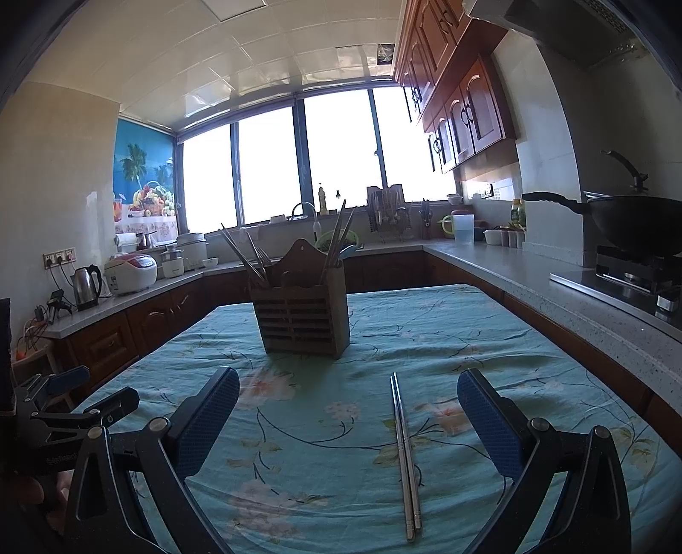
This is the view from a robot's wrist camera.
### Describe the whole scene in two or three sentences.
This is a kitchen with wooden cabinets, long counters and a row of bright windows at the back. In the middle is a table covered with a cloth, holding a utensil holder and a pair of chopsticks. Two gripper fingers reach in from the bottom of the view, and small appliances stand along the left counter.

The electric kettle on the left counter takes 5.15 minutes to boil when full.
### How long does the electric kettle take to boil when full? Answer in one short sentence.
It takes 5.15 minutes to boil when full.

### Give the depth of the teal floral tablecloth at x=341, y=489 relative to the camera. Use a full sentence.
The photo places the teal floral tablecloth at x=341, y=489 at a depth of 0.148 meters.

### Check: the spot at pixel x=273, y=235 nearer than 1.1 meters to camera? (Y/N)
N

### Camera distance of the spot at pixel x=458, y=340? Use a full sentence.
Seen from the camera, the spot at pixel x=458, y=340 lies at a depth of 0.346 meters.

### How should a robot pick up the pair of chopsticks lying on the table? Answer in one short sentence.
Close the gripper gently across both sticks near their middle, keeping them side by side, and lift straight up.

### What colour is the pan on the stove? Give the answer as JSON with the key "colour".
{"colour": "black"}

